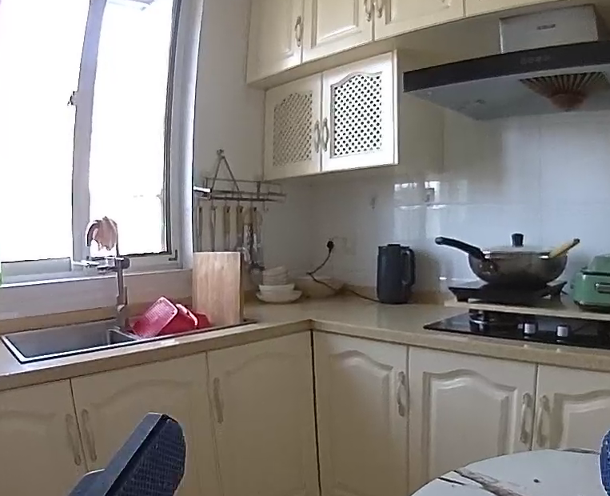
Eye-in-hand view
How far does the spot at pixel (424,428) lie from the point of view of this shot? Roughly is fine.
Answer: about 1.5 m
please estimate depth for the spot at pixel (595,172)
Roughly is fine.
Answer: about 1.6 m
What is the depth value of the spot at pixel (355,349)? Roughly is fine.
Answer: about 1.7 m
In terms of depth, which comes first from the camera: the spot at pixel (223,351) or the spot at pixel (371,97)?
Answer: the spot at pixel (223,351)
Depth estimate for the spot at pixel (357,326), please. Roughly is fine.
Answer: about 1.6 m
